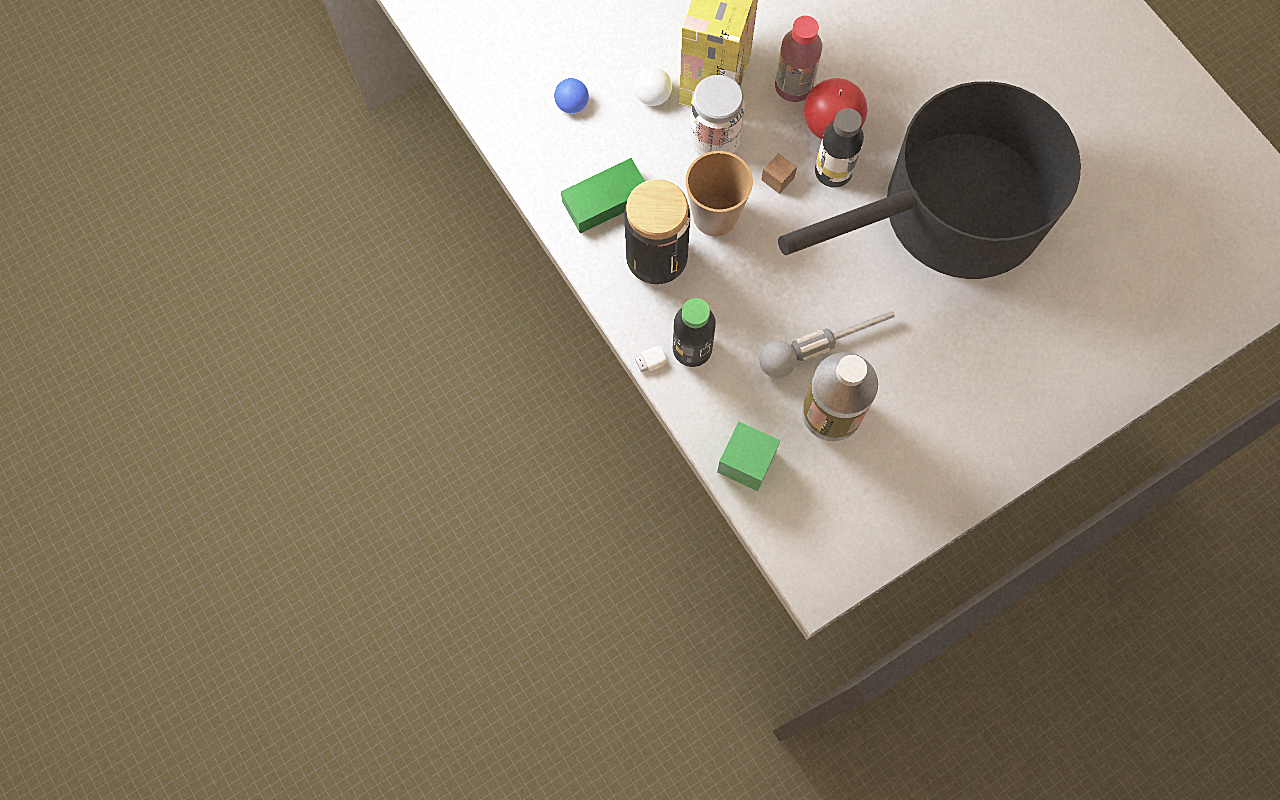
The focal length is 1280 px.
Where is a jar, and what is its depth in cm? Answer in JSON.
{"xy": [716, 115], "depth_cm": 146.8}
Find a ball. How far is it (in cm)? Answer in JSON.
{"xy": [571, 95], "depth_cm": 154.9}
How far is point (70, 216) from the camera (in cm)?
239.5
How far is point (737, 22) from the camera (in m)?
1.432
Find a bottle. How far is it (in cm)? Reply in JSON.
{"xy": [839, 396], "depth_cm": 134.3}
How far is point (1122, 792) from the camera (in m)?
2.073
